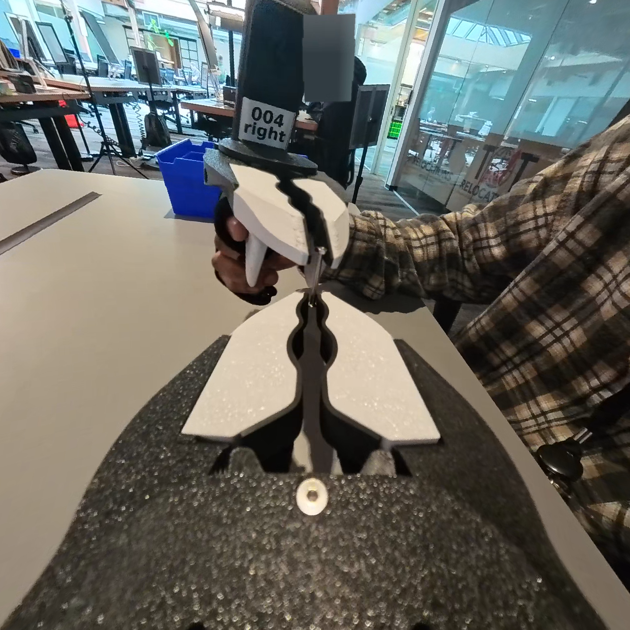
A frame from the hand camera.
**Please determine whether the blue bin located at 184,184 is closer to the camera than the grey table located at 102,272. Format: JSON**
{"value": false}

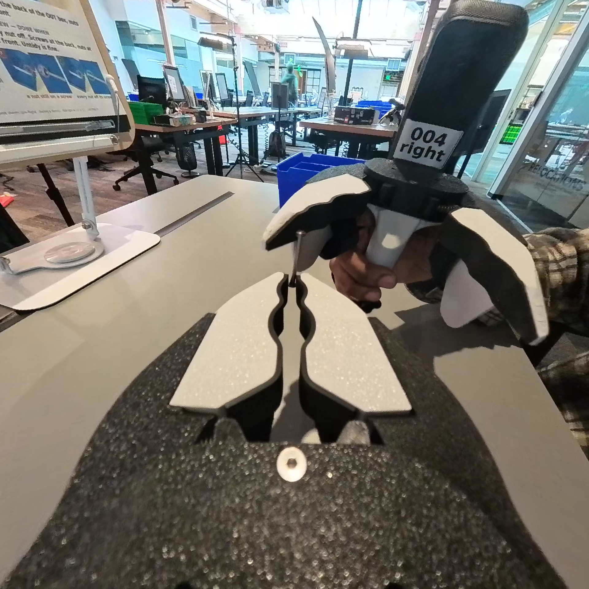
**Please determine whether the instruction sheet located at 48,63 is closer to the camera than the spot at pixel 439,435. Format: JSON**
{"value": false}

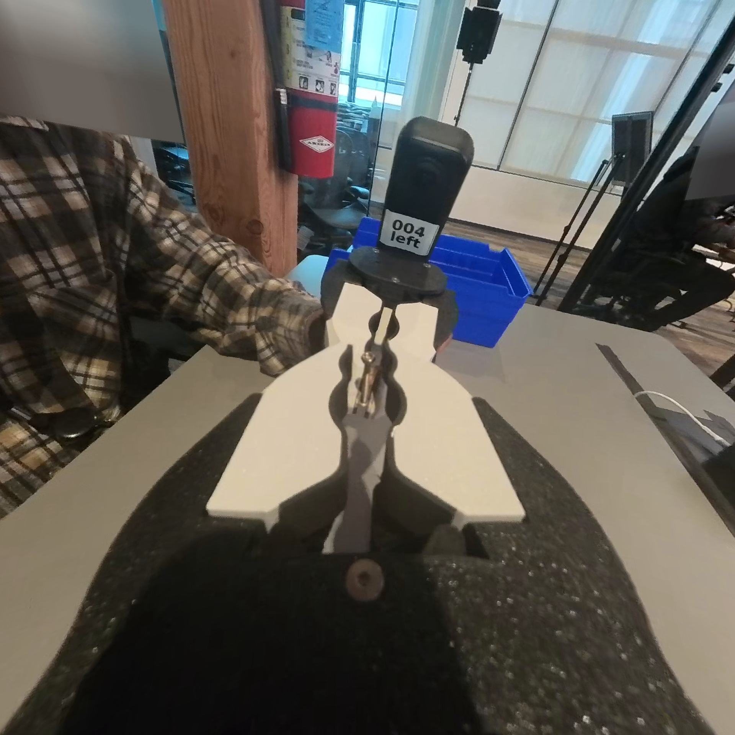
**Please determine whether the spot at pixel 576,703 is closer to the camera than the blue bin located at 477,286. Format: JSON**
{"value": true}

